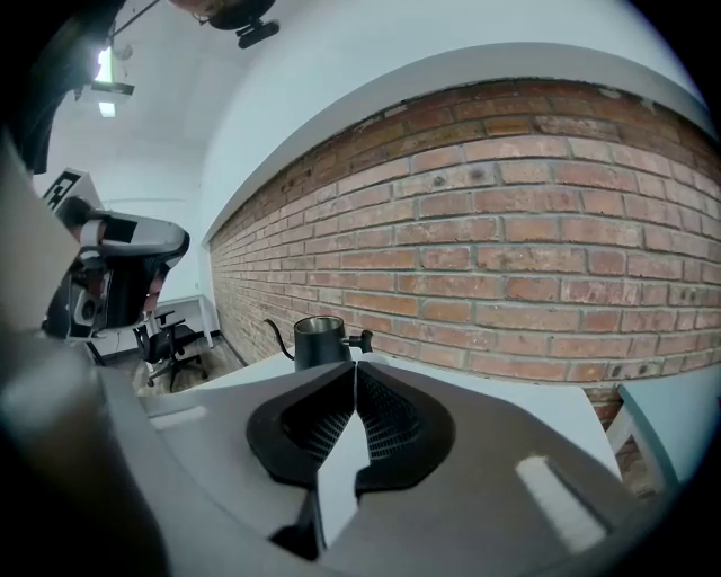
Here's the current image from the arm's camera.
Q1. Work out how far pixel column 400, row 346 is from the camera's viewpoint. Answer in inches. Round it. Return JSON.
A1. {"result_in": 17}

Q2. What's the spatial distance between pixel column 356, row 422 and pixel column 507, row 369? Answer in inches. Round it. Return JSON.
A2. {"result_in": 13}

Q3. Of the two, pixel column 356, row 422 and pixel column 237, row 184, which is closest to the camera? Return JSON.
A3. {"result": "pixel column 356, row 422"}

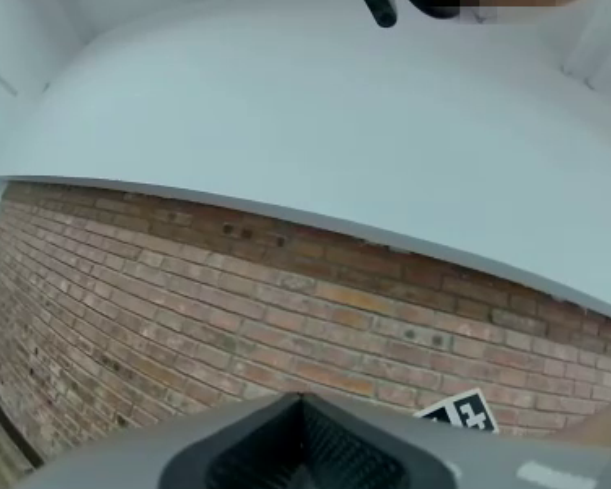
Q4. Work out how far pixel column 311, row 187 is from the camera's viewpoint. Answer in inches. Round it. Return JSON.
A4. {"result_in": 26}

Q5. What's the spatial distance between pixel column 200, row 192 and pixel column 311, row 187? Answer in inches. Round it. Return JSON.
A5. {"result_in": 13}

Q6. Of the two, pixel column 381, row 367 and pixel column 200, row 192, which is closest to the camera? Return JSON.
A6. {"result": "pixel column 381, row 367"}

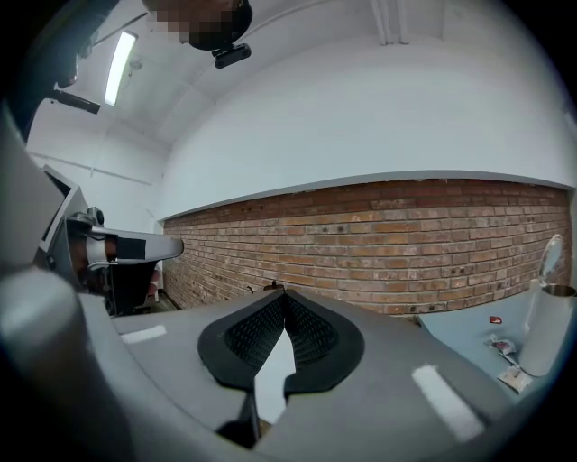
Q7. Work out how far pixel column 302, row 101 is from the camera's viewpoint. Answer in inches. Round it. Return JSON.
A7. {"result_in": 28}

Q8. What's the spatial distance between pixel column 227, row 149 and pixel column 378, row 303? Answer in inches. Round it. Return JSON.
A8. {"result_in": 58}

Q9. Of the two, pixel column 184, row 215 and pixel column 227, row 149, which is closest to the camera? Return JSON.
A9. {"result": "pixel column 227, row 149"}

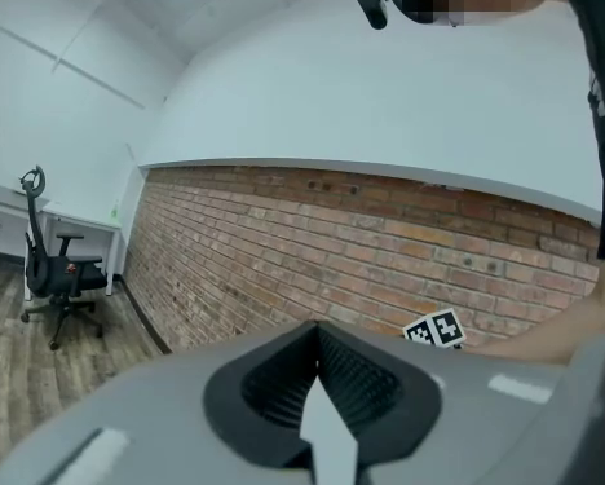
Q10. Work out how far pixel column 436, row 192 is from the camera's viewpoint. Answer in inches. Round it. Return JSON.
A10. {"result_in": 22}

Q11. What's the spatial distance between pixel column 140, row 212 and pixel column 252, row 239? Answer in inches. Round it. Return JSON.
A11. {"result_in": 72}

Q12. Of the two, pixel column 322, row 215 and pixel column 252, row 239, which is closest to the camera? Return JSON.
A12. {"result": "pixel column 322, row 215"}

